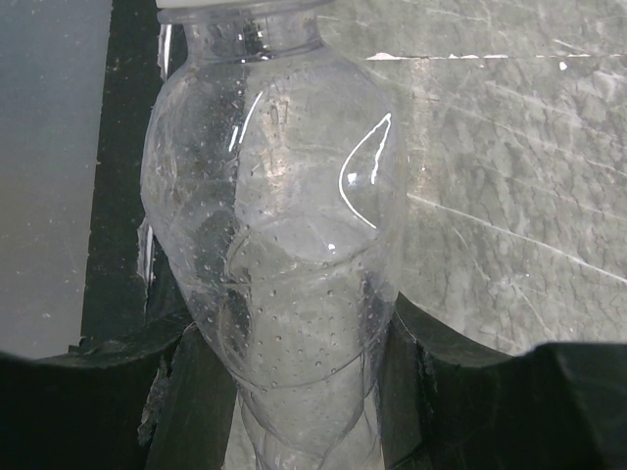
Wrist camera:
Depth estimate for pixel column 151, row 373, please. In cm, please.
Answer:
It's roughly 6.4 centimeters from the lens.
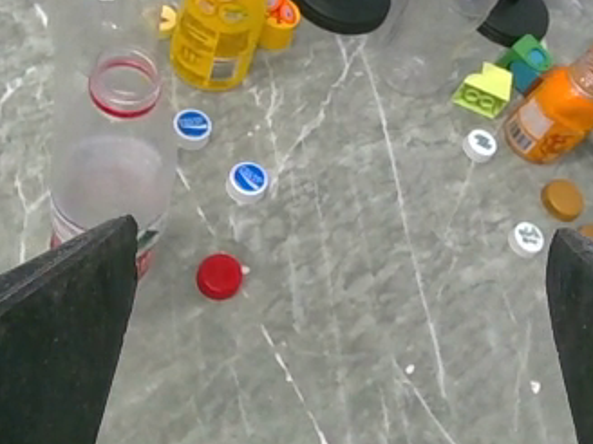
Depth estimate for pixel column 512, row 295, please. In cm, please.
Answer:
It's roughly 58.4 centimeters from the lens.
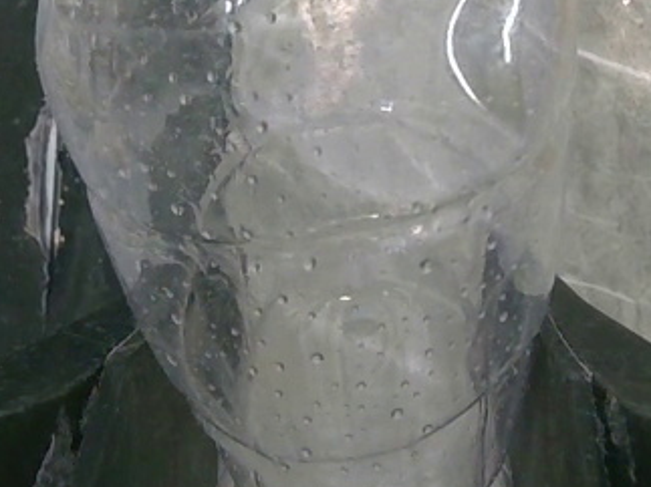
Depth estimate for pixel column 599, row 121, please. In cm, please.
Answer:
It's roughly 26.8 centimeters from the lens.
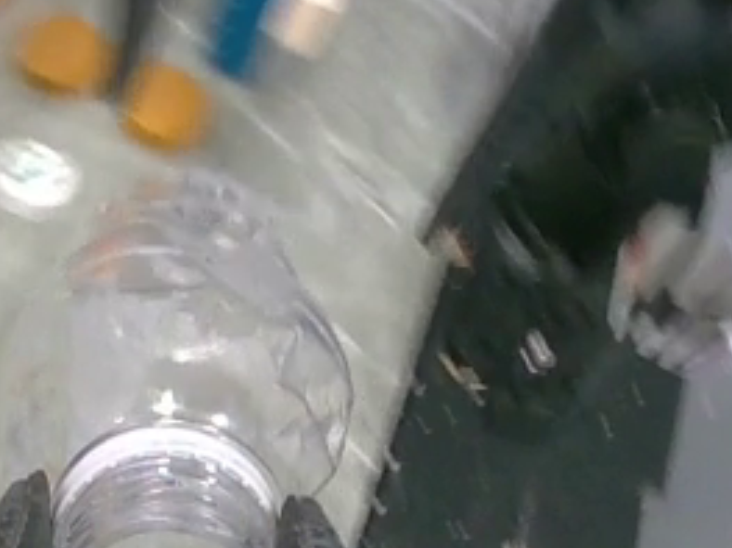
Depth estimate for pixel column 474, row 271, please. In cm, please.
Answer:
It's roughly 50.6 centimeters from the lens.
